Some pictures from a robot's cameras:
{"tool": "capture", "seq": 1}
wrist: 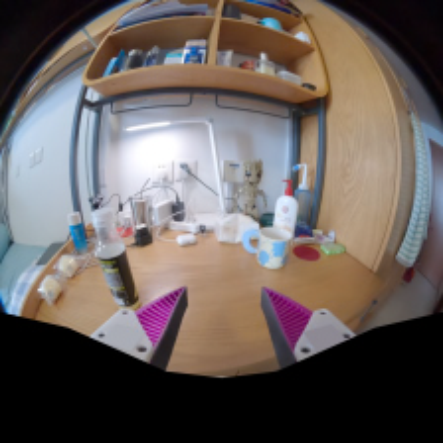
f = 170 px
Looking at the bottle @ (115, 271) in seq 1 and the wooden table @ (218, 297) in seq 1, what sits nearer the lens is the bottle.
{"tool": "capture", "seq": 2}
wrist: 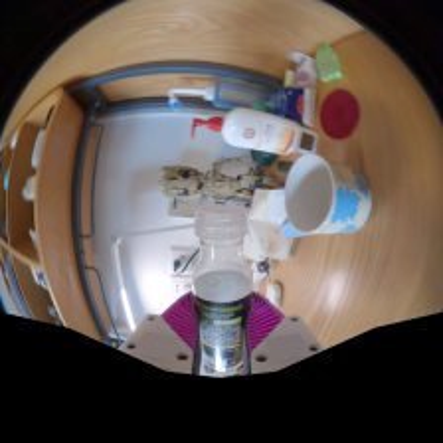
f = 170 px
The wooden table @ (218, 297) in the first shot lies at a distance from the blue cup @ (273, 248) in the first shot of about 16.5 centimeters.
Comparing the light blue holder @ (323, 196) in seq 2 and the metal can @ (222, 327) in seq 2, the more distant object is the light blue holder.
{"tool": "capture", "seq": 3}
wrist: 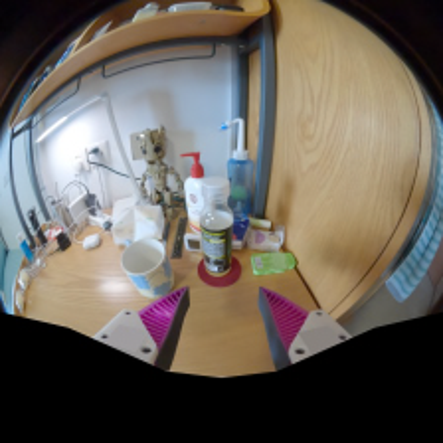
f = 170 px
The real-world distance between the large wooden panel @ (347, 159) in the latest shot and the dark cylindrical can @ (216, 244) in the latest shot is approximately 22.8 centimeters.
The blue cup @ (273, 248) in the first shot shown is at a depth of 37.8 centimeters.
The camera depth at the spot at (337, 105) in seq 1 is 40.1 centimeters.
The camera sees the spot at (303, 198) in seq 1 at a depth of 63.2 centimeters.
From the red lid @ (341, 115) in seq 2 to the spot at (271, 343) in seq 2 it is 27.2 centimeters.
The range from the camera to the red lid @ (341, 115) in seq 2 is 16.3 centimeters.
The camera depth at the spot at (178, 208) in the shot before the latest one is 44.0 centimeters.
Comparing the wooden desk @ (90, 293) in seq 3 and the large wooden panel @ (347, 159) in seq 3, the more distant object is the wooden desk.
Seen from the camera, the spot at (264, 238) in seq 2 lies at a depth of 30.7 centimeters.
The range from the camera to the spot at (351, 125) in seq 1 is 37.4 centimeters.
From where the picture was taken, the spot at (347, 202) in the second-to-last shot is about 12.3 centimeters away.
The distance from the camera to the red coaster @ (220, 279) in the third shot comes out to 31.4 centimeters.
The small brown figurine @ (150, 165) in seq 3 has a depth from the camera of 37.7 centimeters.
